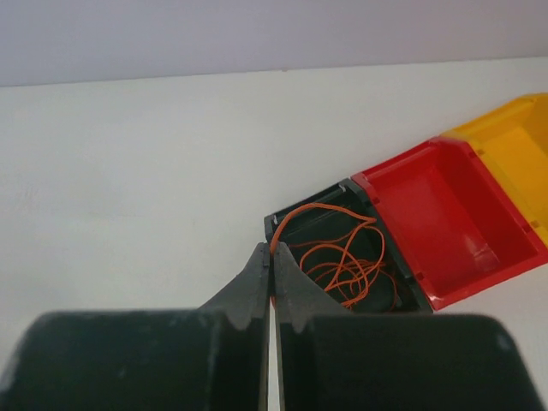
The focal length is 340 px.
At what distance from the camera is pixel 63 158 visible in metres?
0.571

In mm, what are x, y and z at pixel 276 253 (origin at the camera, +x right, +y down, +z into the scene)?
(1, 17, 129)

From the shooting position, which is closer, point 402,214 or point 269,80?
point 402,214

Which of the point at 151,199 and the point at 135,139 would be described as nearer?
the point at 151,199

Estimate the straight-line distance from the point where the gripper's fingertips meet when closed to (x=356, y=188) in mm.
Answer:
242

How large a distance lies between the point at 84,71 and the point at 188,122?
241mm

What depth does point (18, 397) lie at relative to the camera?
2.9 centimetres

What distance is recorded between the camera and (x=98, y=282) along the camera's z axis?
0.482 metres

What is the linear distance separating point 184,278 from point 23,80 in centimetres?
53.1

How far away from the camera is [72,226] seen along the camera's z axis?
0.523 meters

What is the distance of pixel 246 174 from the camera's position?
485 millimetres

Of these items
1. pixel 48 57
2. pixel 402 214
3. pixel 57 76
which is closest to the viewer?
pixel 402 214

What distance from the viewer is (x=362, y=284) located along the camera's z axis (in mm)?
389

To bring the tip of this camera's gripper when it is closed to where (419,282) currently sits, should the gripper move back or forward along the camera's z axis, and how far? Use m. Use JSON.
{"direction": "forward", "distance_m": 0.172}

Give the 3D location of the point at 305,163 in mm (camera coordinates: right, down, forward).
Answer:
(42, -66, 469)

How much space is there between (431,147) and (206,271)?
0.324m

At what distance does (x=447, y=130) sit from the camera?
1.365 feet

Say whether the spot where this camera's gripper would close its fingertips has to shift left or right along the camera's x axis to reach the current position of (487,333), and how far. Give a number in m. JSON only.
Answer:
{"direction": "right", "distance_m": 0.022}

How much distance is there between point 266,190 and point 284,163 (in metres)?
0.047

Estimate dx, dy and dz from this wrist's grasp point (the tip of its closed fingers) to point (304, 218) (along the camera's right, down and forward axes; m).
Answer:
(0.039, -0.006, 0.284)

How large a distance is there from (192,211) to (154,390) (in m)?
0.470

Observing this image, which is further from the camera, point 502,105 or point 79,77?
point 79,77

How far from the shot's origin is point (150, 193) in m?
0.511

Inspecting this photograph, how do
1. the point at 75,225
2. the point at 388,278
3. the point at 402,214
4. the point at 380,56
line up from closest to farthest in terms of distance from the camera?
1. the point at 388,278
2. the point at 402,214
3. the point at 380,56
4. the point at 75,225

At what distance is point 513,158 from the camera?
1.326 ft

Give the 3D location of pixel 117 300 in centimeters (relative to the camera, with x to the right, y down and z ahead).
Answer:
(-22.1, 12.8, 46.7)
